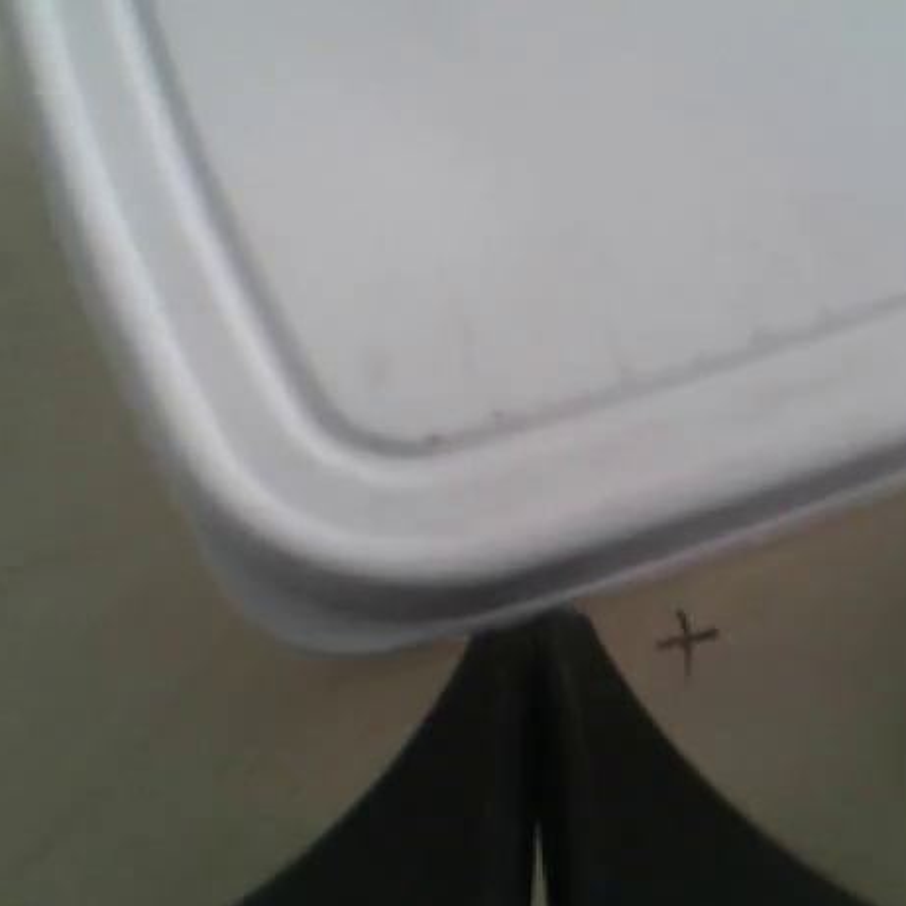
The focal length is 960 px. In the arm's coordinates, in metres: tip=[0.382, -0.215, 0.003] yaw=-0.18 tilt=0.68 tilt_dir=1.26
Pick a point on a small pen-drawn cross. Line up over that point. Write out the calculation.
Small pen-drawn cross: pixel (688, 637)
Where the gripper would land: (516, 695)
Error right in the image ~ 0.026 m
Error up in the image ~ 0.009 m
Image right, in the arm's axes = (cos(yaw), sin(yaw)) = (cos(-0.18), sin(-0.18)) = (0.984, -0.179)
Image up, in the arm's axes = (-sin(yaw), cos(yaw)) = (0.179, 0.984)
Move = error right * image right + error up * image up = 0.026 * (0.984, -0.179) + 0.009 * (0.179, 0.984) = (0.027, 0.004) m
Target = tip + move = (0.382, -0.215) + (0.027, 0.004) = (0.409, -0.211) m
Length of the move = sqrt(0.027**2 + 0.004**2) = 0.027 m
Lined up to begin with (within 0.02 m)? 0.027 >= 0.02, so no
